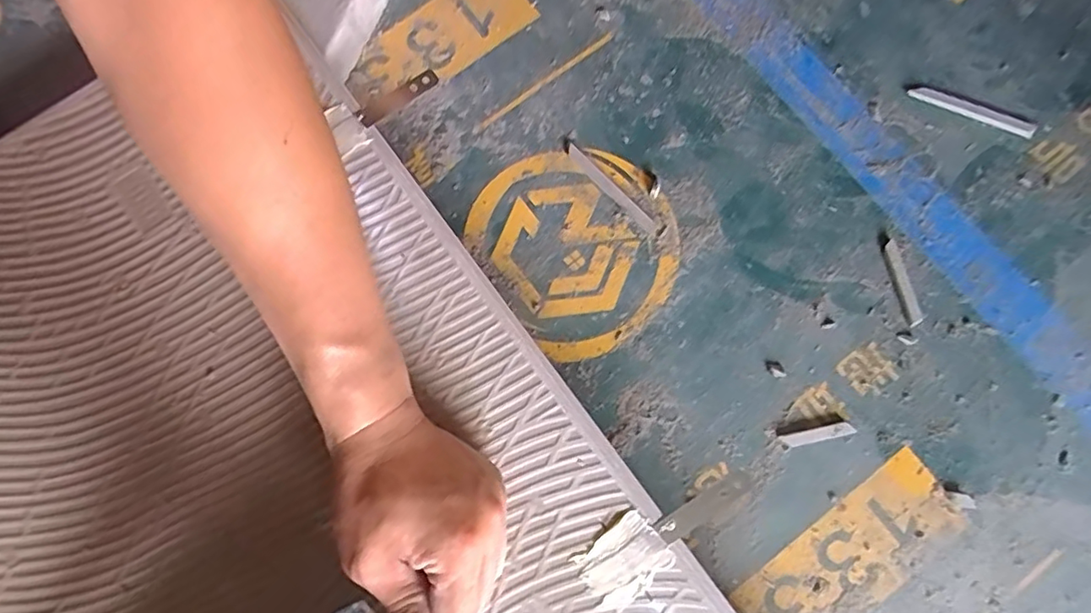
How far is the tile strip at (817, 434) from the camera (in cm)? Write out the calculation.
Endpoints: (781, 442), (853, 426)
Actual size ~ 5.3 cm
Apparent size = sqrt((853 - 781)**2 + (442 - 426)**2) = 74 px
Focal length ~ 570 px
Depth = focal length * actual size / apparent size = 570 * 5.3 / 74 = 40.8 cm
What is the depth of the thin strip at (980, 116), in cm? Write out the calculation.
Endpoints: (910, 88), (1035, 133)
Actual size ~ 10.5 cm
Apparent size = sqrt((1035 - 910)**2 + (133 - 88)**2) = 133 px
Depth = focal length * actual size / apparent size = 570 * 10.5 / 133 = 45.0 cm
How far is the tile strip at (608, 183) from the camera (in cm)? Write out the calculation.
Endpoints: (564, 144), (661, 235)
Actual size ~ 10.2 cm
Apparent size = sqrt((661 - 564)**2 + (235 - 144)**2) = 133 px
Depth = focal length * actual size / apparent size = 570 * 10.2 / 133 = 43.7 cm
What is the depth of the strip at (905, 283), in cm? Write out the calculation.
Endpoints: (888, 241), (917, 325)
Actual size ~ 6.6 cm
Apparent size = sqrt((917 - 888)**2 + (325 - 241)**2) = 89 px
Depth = focal length * actual size / apparent size = 570 * 6.6 / 89 = 42.3 cm
